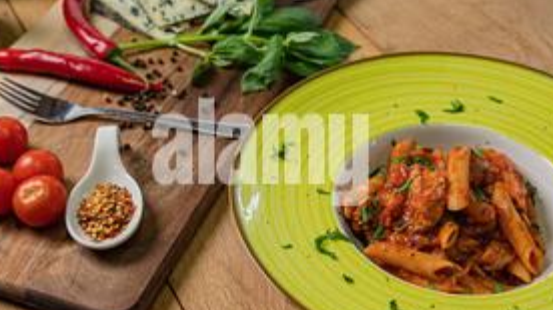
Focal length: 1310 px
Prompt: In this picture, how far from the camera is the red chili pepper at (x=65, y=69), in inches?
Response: About 38 inches.

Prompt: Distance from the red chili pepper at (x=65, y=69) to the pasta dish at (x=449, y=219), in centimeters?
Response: It comes to 32 centimeters.

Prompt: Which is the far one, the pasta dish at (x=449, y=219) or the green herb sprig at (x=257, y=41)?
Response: I'd go with the green herb sprig.

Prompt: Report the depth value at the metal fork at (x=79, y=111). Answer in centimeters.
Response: The camera is 93 centimeters from the metal fork at (x=79, y=111).

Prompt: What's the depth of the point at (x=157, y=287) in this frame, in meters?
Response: About 0.82 meters.

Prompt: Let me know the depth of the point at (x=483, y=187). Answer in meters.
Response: The point at (x=483, y=187) sits about 0.84 meters away.

